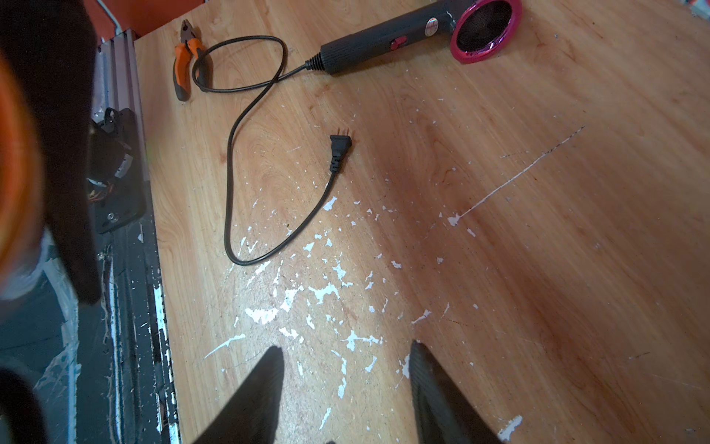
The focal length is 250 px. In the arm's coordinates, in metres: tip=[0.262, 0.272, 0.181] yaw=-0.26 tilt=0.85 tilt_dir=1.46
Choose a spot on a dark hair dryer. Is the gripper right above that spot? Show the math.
Dark hair dryer: at (482, 23)
Where the gripper would land: (375, 335)
Gap right in the picture ≈ 0.143 m
Gap up in the picture ≈ 0.326 m
Picture right, in the arm's axes = (cos(yaw), sin(yaw)) = (cos(-0.26), sin(-0.26)) = (0.966, -0.257)
Picture up, in the arm's axes = (-sin(yaw), cos(yaw)) = (0.257, 0.966)
Move = gap right × picture right + gap up × picture up = 0.143 × (0.966, -0.257) + 0.326 × (0.257, 0.966) = (0.222, 0.278) m
Target = tip + move = (0.262, 0.272) + (0.222, 0.278) = (0.484, 0.550) m
Distance to move = √(0.222² + 0.278²) = 0.356 m
Lined up (within 0.02 m)? 0.356 ≥ 0.02, so no
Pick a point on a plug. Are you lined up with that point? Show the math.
Plug: at (341, 142)
Where the gripper would land: (375, 335)
Gap right in the picture ≈ -0.034 m
Gap up in the picture ≈ 0.204 m
Picture right, in the arm's axes = (cos(yaw), sin(yaw)) = (cos(-0.26), sin(-0.26)) = (0.966, -0.257)
Picture up, in the arm's axes = (-sin(yaw), cos(yaw)) = (0.257, 0.966)
Move = gap right × picture right + gap up × picture up = -0.034 × (0.966, -0.257) + 0.204 × (0.257, 0.966) = (0.020, 0.206) m
Target = tip + move = (0.262, 0.272) + (0.020, 0.206) = (0.282, 0.478) m
Distance to move = √(0.020² + 0.206²) = 0.207 m
Lined up (within 0.02 m)? 0.207 ≥ 0.02, so no
